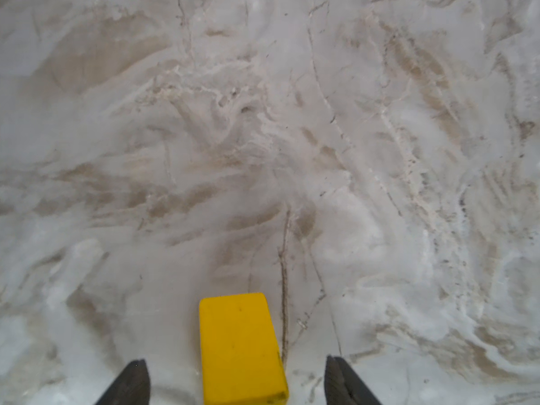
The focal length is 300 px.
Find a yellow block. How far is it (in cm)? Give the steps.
Position in the image: (246, 393)
Edge pixels: (203, 375), (282, 369)
Size in pixels = √((282 − 203)² + (375 − 369)²) = 79 px
True size ≈ 2.8 cm
Distance from the camera = focal length × true size ÷ size in pixels = 300 × 2.8 ÷ 79 = 10.6 cm
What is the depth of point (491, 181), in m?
0.16
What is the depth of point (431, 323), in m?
0.15
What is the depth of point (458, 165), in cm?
16.1
